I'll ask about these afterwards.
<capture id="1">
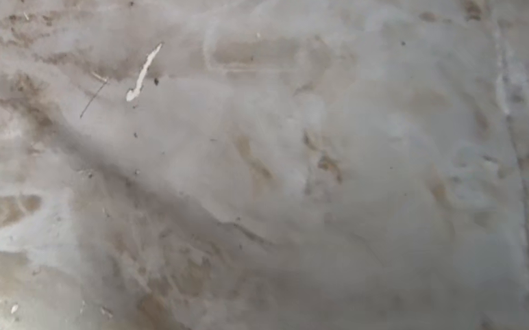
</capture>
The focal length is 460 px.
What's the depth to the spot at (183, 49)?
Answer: About 13.5 cm.
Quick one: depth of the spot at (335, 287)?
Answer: About 14.5 cm.
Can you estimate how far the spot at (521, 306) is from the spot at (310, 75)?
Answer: About 8.2 cm.
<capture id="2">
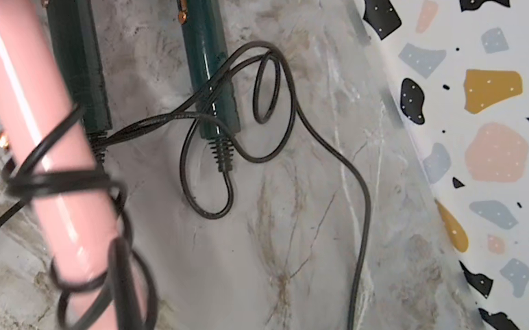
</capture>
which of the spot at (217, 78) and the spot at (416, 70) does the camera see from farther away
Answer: The spot at (416, 70).
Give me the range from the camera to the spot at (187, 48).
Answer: About 37.0 cm.
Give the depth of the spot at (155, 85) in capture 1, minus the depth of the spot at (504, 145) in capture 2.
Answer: -39.2 cm.
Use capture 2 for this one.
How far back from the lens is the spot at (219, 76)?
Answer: About 36.8 cm.
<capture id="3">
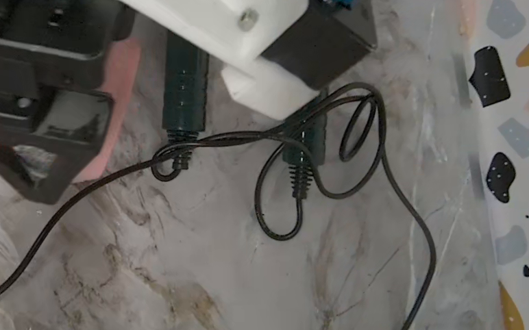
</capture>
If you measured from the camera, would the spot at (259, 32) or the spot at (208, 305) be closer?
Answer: The spot at (259, 32).
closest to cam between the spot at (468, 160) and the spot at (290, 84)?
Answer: The spot at (290, 84).
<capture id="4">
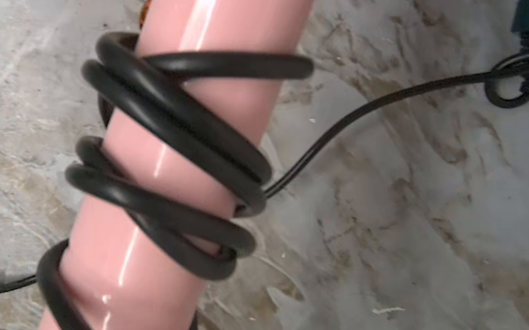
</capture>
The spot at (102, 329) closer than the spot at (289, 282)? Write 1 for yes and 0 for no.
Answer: 1
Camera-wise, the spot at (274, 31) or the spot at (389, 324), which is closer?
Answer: The spot at (274, 31).
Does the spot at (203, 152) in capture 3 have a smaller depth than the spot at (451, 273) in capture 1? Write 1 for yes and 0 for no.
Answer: 0
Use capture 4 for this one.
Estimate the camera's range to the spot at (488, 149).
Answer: About 30.0 cm.
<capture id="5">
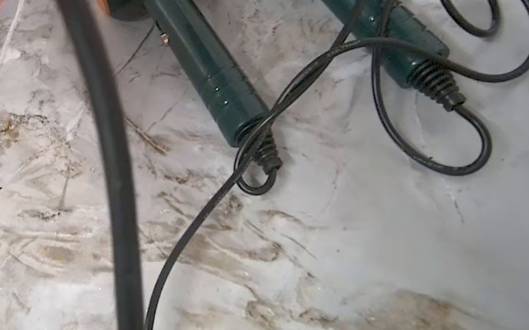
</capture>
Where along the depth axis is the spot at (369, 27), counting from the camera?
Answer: About 32.7 cm.
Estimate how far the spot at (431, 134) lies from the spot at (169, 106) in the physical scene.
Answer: About 16.9 cm.
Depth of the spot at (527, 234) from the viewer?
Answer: About 29.0 cm.
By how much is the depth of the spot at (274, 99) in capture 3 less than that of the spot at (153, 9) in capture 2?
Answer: 20.2 cm.
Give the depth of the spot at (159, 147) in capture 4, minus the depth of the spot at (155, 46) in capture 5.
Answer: -26.9 cm.
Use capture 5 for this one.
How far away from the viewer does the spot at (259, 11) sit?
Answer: About 37.6 cm.
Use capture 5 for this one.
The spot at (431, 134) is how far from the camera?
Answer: About 31.9 cm.
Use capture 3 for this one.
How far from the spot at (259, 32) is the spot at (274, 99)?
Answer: About 2.7 cm.
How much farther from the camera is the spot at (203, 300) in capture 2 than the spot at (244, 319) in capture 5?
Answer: 10.6 cm.
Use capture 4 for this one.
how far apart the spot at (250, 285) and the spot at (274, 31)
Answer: About 20.9 cm.
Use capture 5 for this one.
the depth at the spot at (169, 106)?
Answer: About 33.6 cm.
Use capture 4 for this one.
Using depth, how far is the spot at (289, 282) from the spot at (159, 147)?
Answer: About 20.9 cm.
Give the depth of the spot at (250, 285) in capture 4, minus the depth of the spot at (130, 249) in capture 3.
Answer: -5.4 cm.
